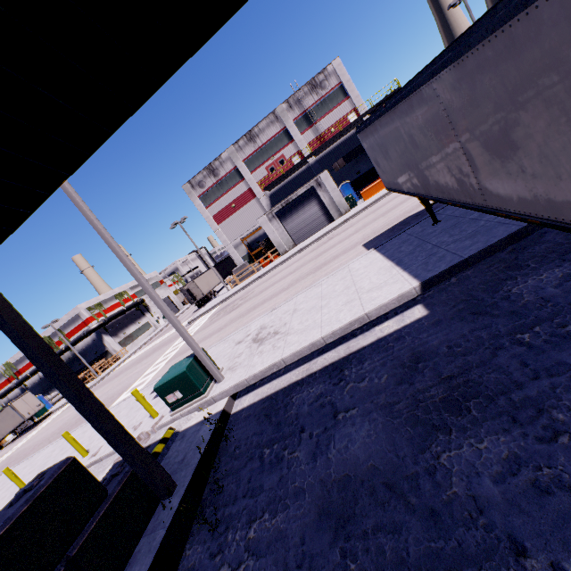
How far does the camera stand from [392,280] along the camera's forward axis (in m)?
7.67

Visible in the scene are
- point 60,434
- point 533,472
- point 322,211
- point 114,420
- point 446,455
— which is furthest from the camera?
point 322,211

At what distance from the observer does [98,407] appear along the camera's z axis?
17.6 ft

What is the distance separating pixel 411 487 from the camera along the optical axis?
3.63m

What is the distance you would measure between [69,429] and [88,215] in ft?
62.9

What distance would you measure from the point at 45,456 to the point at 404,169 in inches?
846

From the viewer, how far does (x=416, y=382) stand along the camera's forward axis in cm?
496

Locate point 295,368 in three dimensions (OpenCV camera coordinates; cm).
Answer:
(28, 225, 779)

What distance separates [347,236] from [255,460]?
15885 mm

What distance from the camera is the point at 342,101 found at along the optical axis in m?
34.3

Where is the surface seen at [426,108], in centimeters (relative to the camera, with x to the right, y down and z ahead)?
(265, -334, 539)

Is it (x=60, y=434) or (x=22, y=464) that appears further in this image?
(x=60, y=434)

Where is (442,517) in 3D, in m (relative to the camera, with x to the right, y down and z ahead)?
(1.76, 2.60, 3.19)

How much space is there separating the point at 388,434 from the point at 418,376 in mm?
1170

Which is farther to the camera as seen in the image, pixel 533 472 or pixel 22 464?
pixel 22 464

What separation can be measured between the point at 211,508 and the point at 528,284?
724 centimetres

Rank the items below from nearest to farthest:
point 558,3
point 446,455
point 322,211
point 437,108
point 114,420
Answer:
1. point 558,3
2. point 446,455
3. point 437,108
4. point 114,420
5. point 322,211

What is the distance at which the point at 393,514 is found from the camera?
11.5 ft

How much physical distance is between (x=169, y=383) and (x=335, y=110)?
121 ft

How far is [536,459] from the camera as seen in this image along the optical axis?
312 cm

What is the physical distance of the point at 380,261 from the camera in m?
9.62

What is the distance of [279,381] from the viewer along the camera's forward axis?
7.71 meters

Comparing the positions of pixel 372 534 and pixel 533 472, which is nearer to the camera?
pixel 533 472
